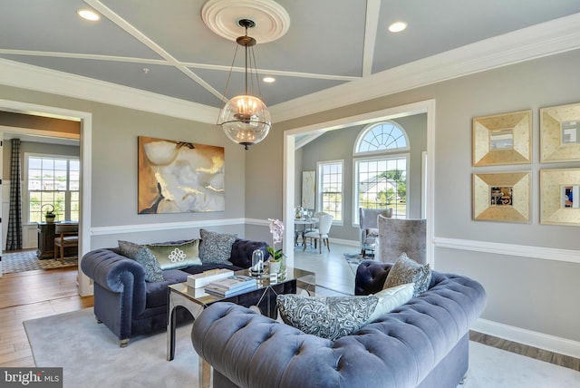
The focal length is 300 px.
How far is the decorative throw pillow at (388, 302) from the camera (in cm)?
165.3
